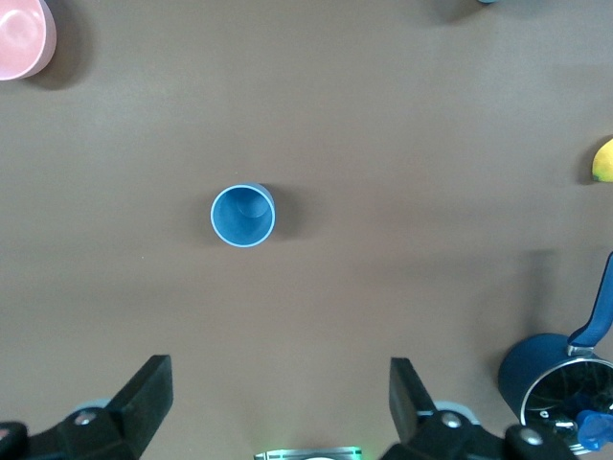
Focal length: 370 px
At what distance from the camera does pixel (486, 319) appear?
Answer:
24.2 in
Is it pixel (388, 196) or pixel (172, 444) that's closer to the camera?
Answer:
pixel (388, 196)
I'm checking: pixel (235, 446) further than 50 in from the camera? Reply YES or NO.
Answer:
NO
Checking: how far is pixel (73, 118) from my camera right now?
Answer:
20.8 in
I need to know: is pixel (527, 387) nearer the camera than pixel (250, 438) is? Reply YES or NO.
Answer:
YES
